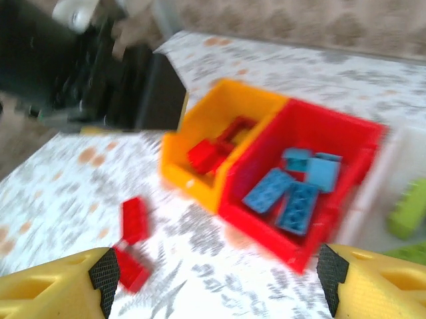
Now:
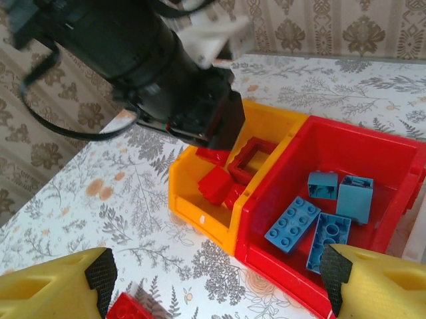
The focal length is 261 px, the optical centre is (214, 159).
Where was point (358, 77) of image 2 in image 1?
[337, 68]
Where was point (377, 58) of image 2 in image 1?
[355, 52]
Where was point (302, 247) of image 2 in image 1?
[275, 209]
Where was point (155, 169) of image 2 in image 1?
[145, 141]
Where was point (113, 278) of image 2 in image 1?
on the gripper
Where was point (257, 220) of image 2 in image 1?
[238, 184]
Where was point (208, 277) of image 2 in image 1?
[192, 234]
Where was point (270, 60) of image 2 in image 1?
[260, 46]
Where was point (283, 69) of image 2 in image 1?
[271, 56]
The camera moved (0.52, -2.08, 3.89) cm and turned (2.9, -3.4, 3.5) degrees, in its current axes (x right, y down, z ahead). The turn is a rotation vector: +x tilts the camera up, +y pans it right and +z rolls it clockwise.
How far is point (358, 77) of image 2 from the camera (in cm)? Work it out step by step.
In image 1: (337, 68)
Lens distortion: small
With the camera's turn undone = (337, 68) rotated by (-2.9, 3.4, -3.5) degrees = (349, 72)
Parallax in x = 349 - 358 = -9 px, too small to triangulate
Depth by eye ≈ 42.3 cm
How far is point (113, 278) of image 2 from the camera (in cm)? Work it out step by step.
In image 1: it moves with the camera, so can't triangulate
Depth by eye ≈ 9.3 cm
